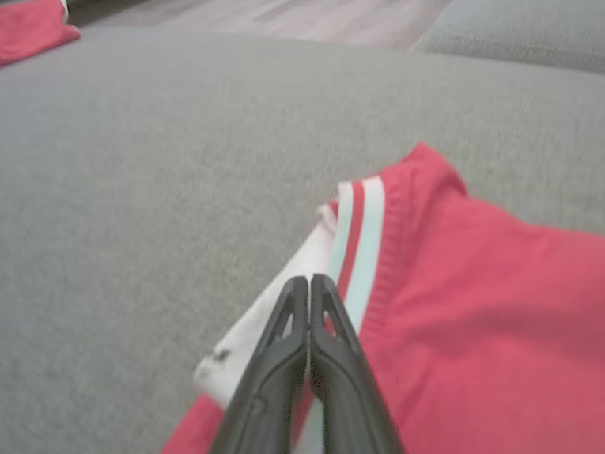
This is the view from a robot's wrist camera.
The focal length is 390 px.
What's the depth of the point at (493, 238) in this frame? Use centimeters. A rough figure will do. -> The camera is 11 cm from the point at (493, 238).
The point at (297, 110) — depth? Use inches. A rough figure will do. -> Approximately 9 in.
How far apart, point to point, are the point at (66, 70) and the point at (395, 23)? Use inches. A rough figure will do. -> Best guess: 56 in.
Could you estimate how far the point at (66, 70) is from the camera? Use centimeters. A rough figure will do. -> It's about 33 cm away.
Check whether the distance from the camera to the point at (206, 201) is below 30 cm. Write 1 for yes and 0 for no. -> 1
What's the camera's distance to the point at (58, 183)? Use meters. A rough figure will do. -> Around 0.20 m.
